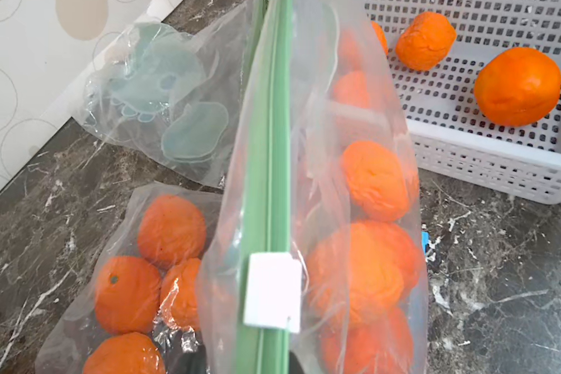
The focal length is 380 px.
> Is the marble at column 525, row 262 neither left of the centre nor in the exact middle of the photo?
yes
> To swap the places of the marble and the fruit at column 172, row 234, which way in the image must the marble move, left or right?
left
> If a hand at the photo's centre reaches for the fruit at column 172, row 234, does it go left or right?
left
